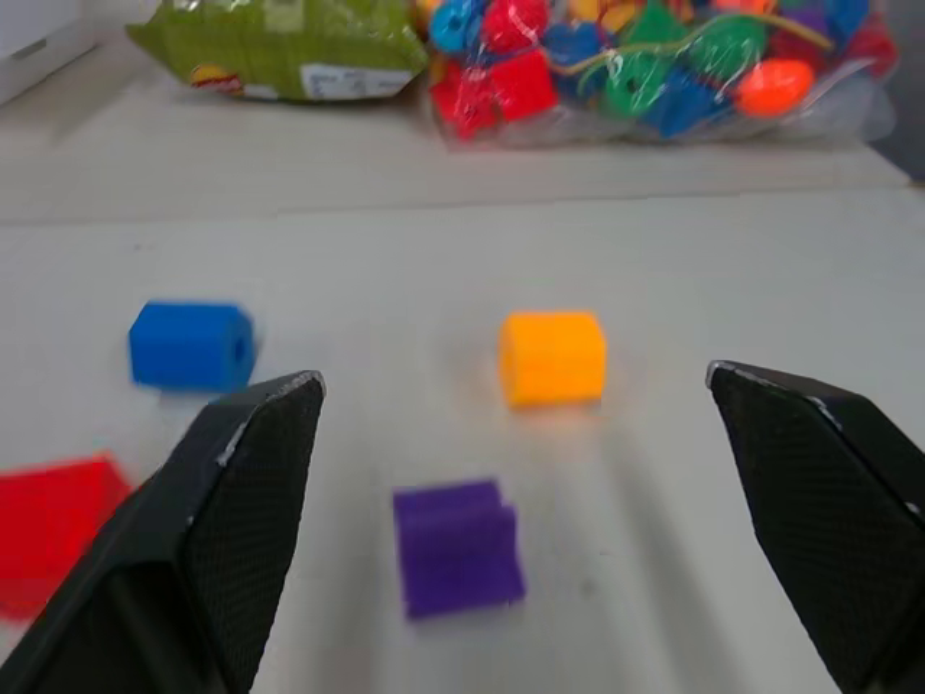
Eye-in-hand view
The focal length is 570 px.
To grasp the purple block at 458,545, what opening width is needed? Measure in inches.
1.2 in
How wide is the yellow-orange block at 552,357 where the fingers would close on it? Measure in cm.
3.6 cm
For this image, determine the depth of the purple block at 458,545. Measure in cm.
14.3 cm
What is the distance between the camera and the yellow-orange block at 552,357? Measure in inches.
7.2 in
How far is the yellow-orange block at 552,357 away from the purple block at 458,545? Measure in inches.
2.7 in
